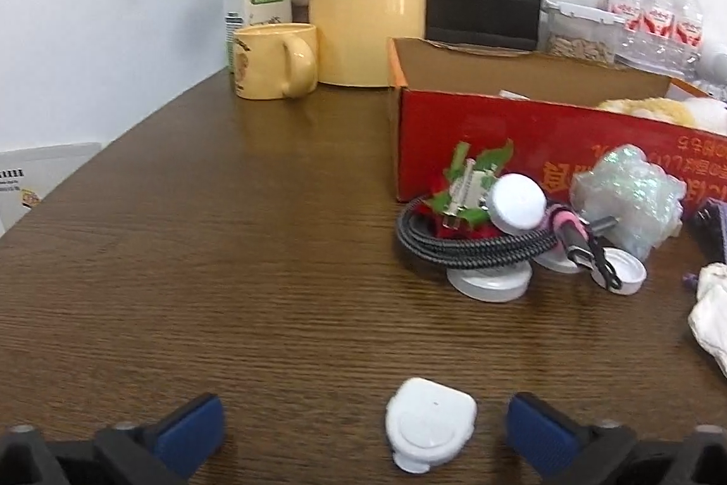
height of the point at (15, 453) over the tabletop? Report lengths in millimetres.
About 66 millimetres
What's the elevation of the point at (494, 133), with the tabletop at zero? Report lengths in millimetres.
About 52 millimetres
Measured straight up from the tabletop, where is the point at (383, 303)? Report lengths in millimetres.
About 0 millimetres
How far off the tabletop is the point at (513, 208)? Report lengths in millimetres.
About 35 millimetres
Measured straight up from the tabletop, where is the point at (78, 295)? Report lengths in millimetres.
About 0 millimetres
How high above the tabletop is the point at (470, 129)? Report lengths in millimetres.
About 53 millimetres
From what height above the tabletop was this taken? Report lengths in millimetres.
About 138 millimetres
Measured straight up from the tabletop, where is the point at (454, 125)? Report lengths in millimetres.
About 55 millimetres
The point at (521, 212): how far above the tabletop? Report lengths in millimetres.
About 34 millimetres
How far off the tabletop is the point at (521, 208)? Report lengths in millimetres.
About 35 millimetres
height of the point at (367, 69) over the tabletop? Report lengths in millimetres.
About 24 millimetres
